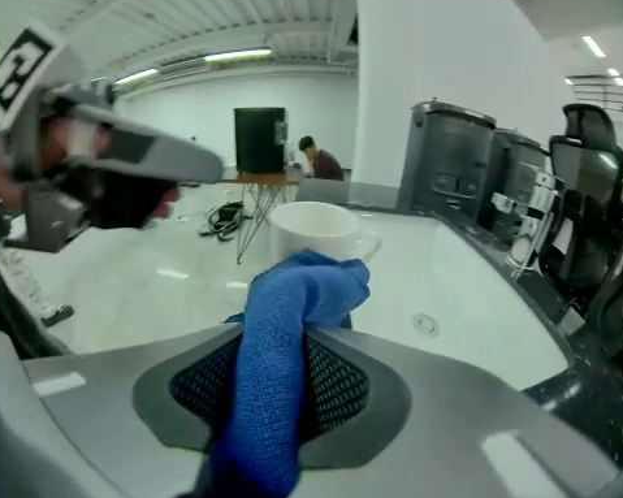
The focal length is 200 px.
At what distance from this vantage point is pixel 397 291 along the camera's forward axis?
1.407 ft

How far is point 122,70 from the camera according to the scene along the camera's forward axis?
182.4cm

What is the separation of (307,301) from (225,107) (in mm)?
4748

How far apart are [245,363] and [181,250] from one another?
2.12m

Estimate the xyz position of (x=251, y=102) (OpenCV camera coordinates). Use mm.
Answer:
(-1155, -3055, 3280)

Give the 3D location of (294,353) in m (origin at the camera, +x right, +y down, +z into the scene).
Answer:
(-0.007, 0.051, 0.091)

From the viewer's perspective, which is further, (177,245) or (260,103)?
(260,103)

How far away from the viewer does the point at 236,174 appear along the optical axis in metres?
1.34

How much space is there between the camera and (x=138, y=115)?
2.98 meters

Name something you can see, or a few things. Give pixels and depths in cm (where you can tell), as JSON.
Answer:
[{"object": "cloth", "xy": [276, 346], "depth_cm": 8.7}, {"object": "mug", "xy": [320, 235]}]

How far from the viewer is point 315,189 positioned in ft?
1.92

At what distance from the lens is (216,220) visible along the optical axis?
7.116 feet

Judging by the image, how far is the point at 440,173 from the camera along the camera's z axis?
1.12 meters

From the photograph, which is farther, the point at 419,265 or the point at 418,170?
the point at 418,170

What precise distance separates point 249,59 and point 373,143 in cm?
392.6

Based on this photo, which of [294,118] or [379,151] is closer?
[379,151]

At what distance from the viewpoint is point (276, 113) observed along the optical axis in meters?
1.18

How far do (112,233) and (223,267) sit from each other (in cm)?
183.9
